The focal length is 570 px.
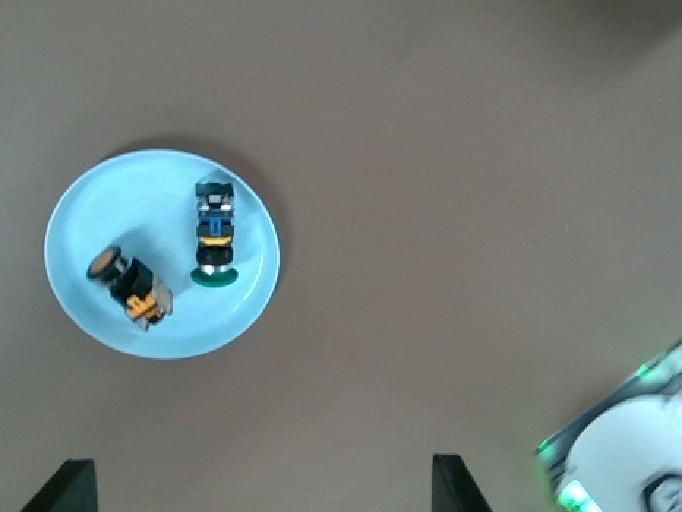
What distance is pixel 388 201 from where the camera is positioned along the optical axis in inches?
19.15

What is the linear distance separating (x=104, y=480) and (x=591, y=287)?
51.9 centimetres

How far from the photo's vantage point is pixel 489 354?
1.903 feet

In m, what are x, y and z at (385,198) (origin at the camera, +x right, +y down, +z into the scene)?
(0.037, -0.049, 0.484)

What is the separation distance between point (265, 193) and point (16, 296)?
0.735 ft

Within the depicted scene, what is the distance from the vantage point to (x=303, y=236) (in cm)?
48.3

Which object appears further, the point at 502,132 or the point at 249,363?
the point at 249,363

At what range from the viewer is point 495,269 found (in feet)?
1.766

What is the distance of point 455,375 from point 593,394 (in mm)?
169

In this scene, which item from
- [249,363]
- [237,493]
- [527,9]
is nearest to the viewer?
[527,9]

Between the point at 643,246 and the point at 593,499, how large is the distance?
0.900 ft

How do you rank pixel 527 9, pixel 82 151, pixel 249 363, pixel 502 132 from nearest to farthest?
pixel 82 151
pixel 527 9
pixel 502 132
pixel 249 363

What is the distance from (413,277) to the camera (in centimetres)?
52.3

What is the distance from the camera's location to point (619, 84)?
0.485 m

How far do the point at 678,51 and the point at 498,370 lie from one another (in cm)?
32.8

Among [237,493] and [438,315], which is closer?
[438,315]

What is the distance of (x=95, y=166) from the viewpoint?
0.404m

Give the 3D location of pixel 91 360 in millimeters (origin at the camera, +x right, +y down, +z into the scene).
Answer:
(-223, 94, 492)

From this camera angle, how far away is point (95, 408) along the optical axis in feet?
1.684

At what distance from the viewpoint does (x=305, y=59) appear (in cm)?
42.3

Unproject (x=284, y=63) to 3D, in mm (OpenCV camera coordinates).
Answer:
(-43, -144, 421)

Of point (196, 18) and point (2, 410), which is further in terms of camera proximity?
point (2, 410)

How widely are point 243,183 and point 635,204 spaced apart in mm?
363
